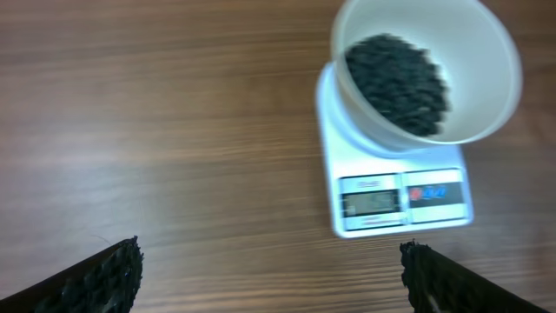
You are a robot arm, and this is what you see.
<question>Compute the lateral displacement of the small white digital scale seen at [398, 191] from the center of the fingertips. Use cm. Round it.</question>
<answer>right: 13</answer>
<question>Estimate the sideways and vertical offset of the bowl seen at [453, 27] from the gripper's line of sight. Use cm. Round it.</question>
<answer>right: 18, then up: 7</answer>
<question>Tell me which way, left or right, the TCP should go for the display seen at [366, 203].</question>
<answer>right</answer>
<question>What's the distance to the bowl from the camera position (cm)? Round it.</question>
<answer>29</answer>
<question>What is the depth gap between the gripper fingertips and the small white digital scale, along the approach direction only (cm)? Round it.</question>
<answer>18</answer>
